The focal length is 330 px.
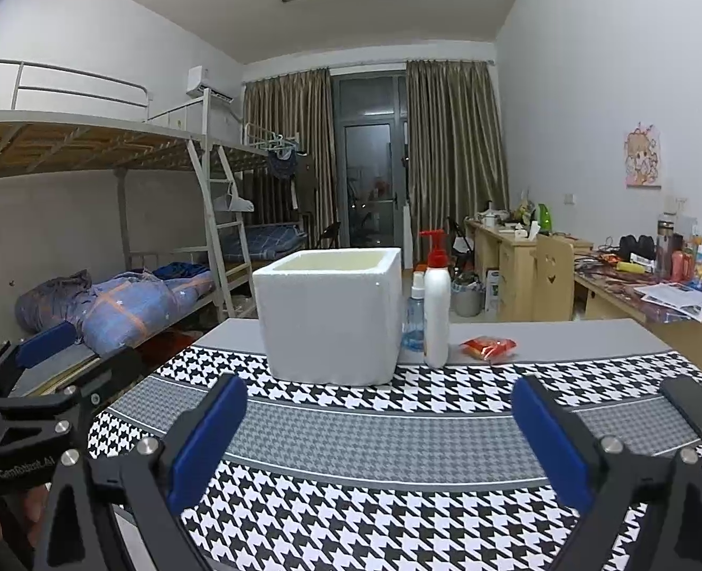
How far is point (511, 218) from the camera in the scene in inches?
107.53

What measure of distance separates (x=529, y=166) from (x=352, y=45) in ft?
9.001

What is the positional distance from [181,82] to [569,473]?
12.632 feet

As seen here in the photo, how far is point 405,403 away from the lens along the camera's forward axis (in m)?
0.380

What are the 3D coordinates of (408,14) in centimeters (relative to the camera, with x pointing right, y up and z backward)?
(54.9, 298.4, -259.8)

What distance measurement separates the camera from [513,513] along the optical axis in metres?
0.195

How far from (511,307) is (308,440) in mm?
1841

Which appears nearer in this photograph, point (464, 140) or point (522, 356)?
point (522, 356)

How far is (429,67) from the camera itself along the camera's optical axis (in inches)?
127.63

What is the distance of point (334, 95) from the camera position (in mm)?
3659

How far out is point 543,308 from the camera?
1.216 meters

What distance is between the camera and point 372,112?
3.712 metres

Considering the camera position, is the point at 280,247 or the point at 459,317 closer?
the point at 459,317

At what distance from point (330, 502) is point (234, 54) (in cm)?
470.1

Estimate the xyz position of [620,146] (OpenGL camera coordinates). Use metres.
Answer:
(1.402, 0.741, -1.141)

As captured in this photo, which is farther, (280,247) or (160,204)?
(280,247)

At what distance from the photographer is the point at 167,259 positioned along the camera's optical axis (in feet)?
8.408
